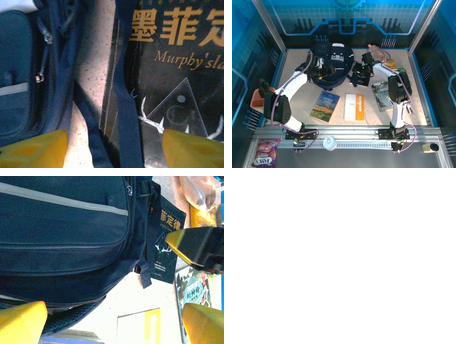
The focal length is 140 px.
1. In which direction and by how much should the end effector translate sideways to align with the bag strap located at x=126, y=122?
Maybe 0.012 metres right.
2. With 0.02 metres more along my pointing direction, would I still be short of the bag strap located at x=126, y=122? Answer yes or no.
Yes.
